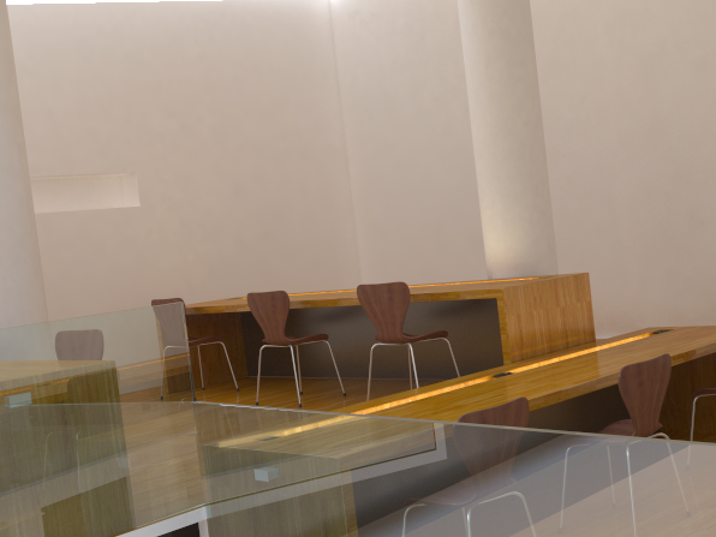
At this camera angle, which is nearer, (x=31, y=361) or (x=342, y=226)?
(x=31, y=361)

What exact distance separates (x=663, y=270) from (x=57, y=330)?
5.04 m

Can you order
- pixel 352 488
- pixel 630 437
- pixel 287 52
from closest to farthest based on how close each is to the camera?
pixel 630 437
pixel 352 488
pixel 287 52

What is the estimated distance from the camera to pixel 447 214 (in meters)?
8.90

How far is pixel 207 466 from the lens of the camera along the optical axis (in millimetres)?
3944

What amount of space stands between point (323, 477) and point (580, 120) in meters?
5.13

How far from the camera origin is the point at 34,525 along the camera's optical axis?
3.47 m

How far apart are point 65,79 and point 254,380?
8.45 feet

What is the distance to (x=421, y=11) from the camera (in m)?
8.88

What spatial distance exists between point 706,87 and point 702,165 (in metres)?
0.52

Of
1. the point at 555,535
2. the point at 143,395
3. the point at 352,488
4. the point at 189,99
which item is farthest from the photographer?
the point at 189,99

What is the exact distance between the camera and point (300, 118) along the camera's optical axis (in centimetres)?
933

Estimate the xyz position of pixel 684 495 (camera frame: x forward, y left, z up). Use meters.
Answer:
(2.35, -0.72, -0.50)

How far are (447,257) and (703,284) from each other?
2326 millimetres

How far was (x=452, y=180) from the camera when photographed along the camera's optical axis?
8.82 m

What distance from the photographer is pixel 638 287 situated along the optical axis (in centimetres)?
765

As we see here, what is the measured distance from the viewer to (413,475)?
9.99 ft

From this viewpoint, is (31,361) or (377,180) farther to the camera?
(377,180)

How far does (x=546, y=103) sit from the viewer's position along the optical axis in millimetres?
8079

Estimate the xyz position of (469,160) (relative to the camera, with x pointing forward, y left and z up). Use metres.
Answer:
(8.67, -0.90, 0.88)

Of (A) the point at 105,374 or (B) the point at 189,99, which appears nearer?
(A) the point at 105,374

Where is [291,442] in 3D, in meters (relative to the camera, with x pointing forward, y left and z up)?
(3.51, 0.22, -0.58)

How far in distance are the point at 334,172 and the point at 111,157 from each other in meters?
2.26
